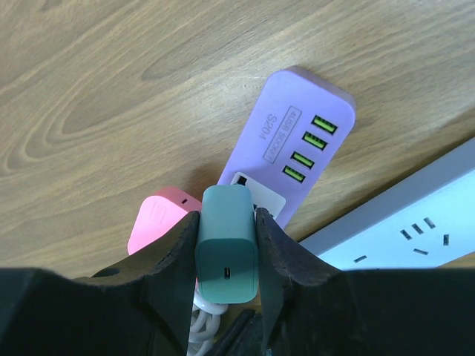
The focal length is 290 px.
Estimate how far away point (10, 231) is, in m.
0.325
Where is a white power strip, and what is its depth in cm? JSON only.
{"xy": [418, 225], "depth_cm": 14.9}
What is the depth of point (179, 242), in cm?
10.3
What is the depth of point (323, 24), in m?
0.155
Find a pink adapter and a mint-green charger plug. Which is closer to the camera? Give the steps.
Pink adapter: pixel (167, 207), depth ≈ 17.6 cm
Mint-green charger plug: pixel (226, 252), depth ≈ 12.5 cm
Comparison: 12.5 < 17.6
Closer: mint-green charger plug
